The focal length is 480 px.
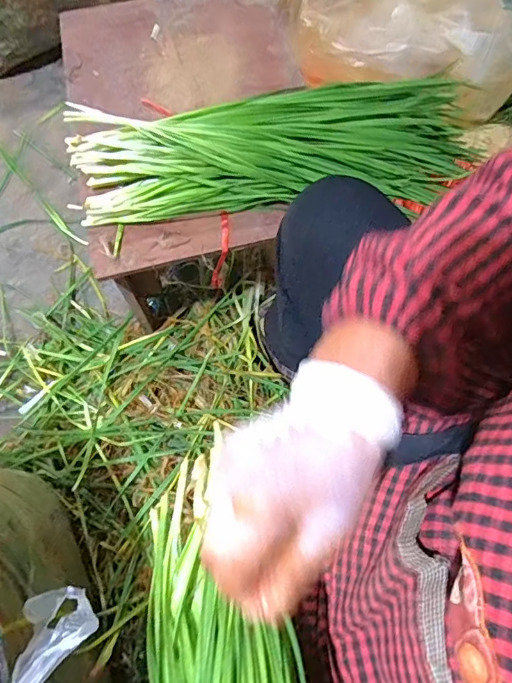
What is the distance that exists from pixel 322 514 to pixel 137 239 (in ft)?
1.44

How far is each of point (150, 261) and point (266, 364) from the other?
0.988 feet

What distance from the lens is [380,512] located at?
374mm

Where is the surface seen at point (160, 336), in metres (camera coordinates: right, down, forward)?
(-0.160, -0.009, 0.812)

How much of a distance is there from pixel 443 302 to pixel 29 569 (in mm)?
508

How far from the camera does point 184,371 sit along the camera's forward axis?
793mm

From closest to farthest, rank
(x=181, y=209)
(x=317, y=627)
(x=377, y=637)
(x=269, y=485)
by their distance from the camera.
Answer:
1. (x=269, y=485)
2. (x=377, y=637)
3. (x=317, y=627)
4. (x=181, y=209)

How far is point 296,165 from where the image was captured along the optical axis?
23.07 inches

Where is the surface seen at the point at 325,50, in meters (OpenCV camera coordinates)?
(0.119, -0.496, 0.822)

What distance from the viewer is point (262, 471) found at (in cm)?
24.8

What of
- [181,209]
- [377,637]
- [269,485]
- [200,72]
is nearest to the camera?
[269,485]

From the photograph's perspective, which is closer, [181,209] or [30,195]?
[181,209]

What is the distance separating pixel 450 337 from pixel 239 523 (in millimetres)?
145

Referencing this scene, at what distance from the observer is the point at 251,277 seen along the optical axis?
84.4 cm

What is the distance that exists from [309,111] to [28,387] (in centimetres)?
62.5

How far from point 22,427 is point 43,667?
19.29 inches

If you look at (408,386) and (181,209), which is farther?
(181,209)

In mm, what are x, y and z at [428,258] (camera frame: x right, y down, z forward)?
(99, -48, 277)

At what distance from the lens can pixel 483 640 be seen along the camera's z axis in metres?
0.21

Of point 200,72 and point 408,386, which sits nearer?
point 408,386

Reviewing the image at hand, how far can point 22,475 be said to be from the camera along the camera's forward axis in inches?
27.10

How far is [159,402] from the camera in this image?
78.2 centimetres

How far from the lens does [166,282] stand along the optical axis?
86.3 centimetres
